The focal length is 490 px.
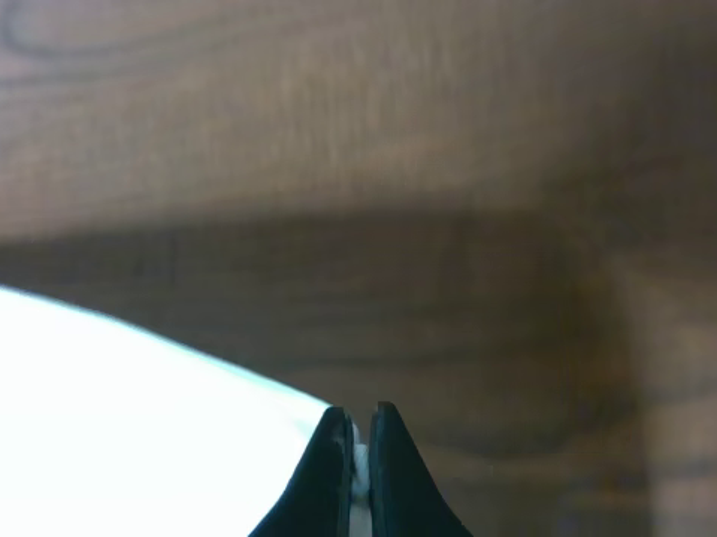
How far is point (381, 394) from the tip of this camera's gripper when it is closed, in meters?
0.098

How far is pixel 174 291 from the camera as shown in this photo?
0.233 metres

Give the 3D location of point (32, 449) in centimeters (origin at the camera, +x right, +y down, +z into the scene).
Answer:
(-18.0, 10.0, 26.6)

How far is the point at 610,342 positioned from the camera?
16.2 centimetres

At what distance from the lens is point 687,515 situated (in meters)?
0.152

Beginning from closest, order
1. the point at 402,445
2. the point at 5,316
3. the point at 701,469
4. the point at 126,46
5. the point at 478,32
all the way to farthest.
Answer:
the point at 402,445, the point at 701,469, the point at 478,32, the point at 126,46, the point at 5,316

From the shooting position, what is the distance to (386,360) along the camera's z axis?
0.627 feet

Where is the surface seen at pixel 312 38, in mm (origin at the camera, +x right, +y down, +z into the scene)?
(-20, -100, 208)

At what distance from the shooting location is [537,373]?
0.170m

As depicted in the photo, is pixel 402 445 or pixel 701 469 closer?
pixel 402 445

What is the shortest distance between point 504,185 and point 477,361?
2.57 inches

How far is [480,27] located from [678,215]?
97 mm

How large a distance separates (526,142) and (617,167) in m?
0.032

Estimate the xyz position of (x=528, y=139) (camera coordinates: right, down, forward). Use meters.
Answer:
(0.061, -0.047, 0.173)

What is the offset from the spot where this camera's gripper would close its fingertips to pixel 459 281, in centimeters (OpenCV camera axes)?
(3.7, -3.0, 8.6)

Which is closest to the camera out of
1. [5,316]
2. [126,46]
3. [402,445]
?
[402,445]

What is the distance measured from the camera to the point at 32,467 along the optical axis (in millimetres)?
267

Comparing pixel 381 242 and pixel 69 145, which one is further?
pixel 69 145

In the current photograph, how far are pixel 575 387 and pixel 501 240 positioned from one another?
57 mm

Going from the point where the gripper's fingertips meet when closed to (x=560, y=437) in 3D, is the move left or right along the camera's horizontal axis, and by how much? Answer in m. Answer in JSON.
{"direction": "right", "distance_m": 0.070}

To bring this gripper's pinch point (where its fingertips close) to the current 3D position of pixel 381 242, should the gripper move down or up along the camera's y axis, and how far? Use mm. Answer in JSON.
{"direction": "up", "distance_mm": 45}

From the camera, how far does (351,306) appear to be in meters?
0.197

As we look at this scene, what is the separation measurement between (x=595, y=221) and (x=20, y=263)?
0.972 feet

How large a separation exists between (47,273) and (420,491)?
273mm

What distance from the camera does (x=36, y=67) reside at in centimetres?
27.5

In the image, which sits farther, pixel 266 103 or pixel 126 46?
pixel 126 46

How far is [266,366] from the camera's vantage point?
0.695 ft
